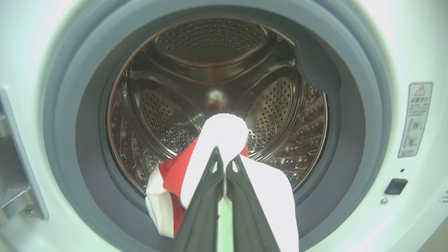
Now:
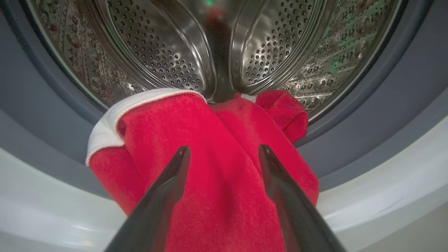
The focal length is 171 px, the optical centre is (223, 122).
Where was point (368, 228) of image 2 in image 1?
out of view
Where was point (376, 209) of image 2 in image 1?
out of view
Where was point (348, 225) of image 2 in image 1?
out of view
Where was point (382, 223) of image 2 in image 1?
out of view
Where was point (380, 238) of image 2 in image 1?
out of view
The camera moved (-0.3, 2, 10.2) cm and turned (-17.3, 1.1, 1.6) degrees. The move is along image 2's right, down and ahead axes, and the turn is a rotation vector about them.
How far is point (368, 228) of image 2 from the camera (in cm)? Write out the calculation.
Match in image 1: out of view, so can't triangulate
Depth by eye ≈ 16.8 cm
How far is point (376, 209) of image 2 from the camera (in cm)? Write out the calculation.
Match in image 1: out of view, so can't triangulate
Depth by eye ≈ 15.5 cm
